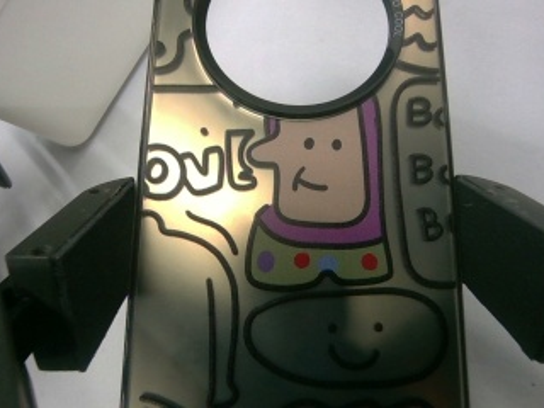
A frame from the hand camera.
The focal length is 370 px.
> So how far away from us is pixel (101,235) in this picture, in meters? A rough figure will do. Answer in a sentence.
The range from the camera to pixel (101,235) is 0.07 meters.
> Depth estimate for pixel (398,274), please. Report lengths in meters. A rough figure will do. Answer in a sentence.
From where the picture was taken, pixel (398,274) is about 0.08 meters away.
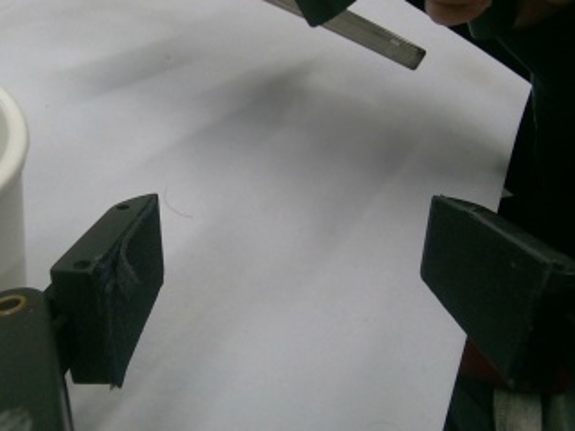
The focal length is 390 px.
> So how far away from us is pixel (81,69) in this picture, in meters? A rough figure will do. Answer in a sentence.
The range from the camera to pixel (81,69) is 0.22 meters.
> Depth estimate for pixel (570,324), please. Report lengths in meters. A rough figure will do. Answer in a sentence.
From where the picture was taken, pixel (570,324) is about 0.07 meters away.
